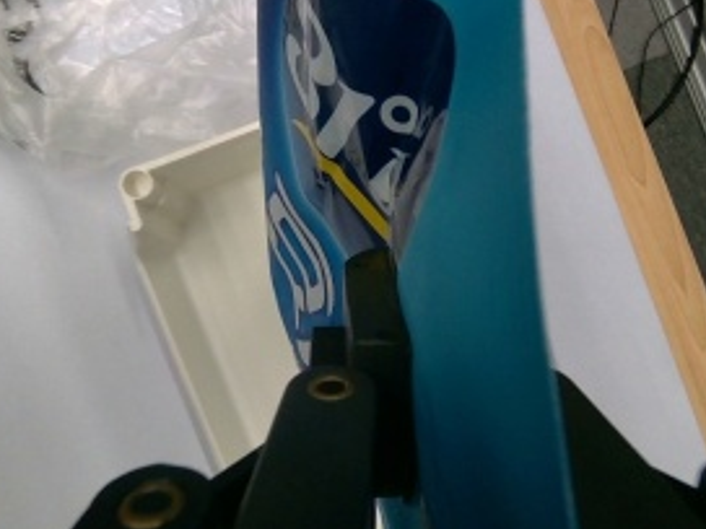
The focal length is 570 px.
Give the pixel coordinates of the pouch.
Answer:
(447, 239)

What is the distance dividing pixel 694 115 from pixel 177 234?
1.199 meters

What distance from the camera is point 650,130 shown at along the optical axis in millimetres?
1176

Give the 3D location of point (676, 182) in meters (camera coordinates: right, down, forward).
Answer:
(0.676, -0.172, 1.179)

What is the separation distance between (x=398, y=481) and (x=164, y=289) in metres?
0.326

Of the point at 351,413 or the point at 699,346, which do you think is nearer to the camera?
the point at 351,413

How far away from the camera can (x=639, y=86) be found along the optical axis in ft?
3.875

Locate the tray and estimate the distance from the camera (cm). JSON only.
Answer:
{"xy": [201, 265], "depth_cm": 39.8}

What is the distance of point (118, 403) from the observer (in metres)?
0.388

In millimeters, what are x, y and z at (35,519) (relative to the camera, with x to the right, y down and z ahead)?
(-214, 172, 378)

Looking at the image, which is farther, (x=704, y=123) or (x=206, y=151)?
(x=704, y=123)

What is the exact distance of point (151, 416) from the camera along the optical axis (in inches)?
15.40

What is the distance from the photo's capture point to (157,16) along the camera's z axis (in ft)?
1.320

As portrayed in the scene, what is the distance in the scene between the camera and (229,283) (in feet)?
1.311

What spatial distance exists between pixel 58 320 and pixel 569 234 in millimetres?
380

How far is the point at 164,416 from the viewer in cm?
39.2

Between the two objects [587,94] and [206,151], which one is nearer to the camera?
[206,151]

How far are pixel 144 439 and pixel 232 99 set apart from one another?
0.783ft

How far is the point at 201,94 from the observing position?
0.354m
